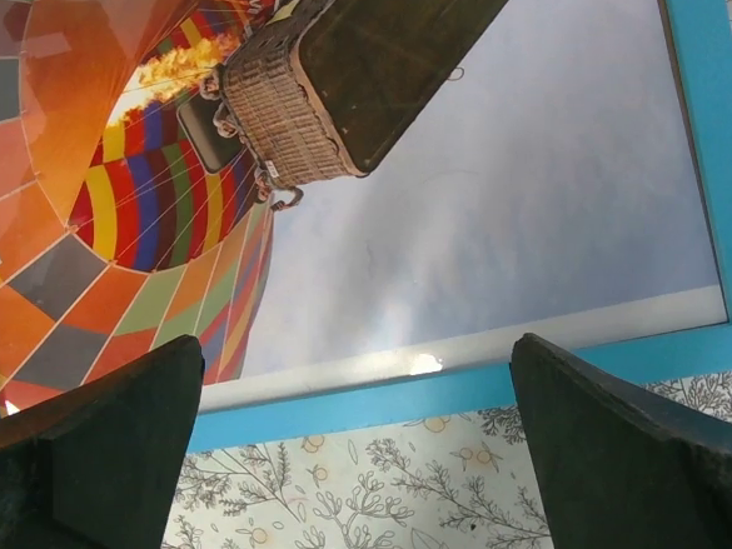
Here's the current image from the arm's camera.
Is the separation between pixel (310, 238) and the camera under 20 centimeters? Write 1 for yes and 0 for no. 0
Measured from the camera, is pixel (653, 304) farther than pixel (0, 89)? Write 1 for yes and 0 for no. 0
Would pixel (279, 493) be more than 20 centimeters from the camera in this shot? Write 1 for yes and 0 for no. 1
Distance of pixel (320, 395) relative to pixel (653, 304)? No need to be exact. 17 centimeters.
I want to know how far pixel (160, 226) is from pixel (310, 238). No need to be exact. 9 centimeters.
